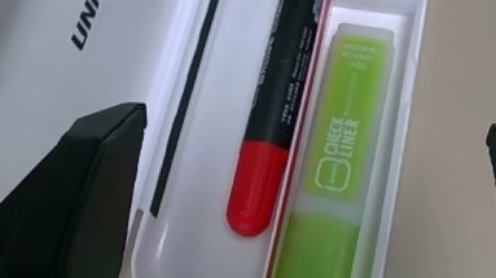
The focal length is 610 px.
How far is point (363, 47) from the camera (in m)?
0.24
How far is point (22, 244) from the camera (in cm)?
8.0
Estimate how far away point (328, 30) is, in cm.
25.4
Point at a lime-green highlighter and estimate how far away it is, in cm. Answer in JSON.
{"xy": [315, 255], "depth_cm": 21.2}
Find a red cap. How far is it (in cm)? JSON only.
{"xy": [261, 167], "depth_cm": 22.4}
